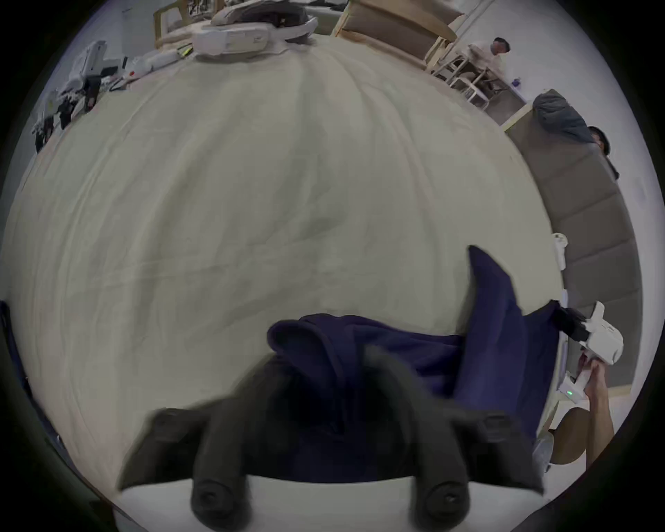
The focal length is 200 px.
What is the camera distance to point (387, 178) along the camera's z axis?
16.1cm

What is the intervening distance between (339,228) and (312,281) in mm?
42

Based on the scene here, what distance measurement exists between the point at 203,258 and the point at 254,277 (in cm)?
3.8

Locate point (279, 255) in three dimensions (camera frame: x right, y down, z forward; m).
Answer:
(-0.033, -0.007, 0.120)

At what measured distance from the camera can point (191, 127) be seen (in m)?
0.123

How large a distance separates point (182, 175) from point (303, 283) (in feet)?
0.423

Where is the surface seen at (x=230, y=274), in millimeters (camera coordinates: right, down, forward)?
(-64, 5, 114)

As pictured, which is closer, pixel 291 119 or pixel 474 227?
pixel 291 119

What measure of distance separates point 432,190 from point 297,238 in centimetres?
14.9

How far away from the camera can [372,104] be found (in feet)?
0.634

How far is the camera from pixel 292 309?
118 millimetres

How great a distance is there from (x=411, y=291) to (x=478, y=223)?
147 mm

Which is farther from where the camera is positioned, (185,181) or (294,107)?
(294,107)

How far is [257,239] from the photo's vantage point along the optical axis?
118 mm

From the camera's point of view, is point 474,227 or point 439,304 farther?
point 474,227

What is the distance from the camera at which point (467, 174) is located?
216mm

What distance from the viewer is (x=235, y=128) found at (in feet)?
0.435

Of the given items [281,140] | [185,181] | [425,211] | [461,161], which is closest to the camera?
[185,181]

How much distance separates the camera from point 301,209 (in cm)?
13.1

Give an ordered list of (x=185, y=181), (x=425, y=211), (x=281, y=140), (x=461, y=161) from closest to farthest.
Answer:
(x=185, y=181) < (x=281, y=140) < (x=425, y=211) < (x=461, y=161)

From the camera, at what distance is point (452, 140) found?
234mm

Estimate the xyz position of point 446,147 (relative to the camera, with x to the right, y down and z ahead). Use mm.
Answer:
(164, -172, 218)

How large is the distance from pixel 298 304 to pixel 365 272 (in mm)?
50
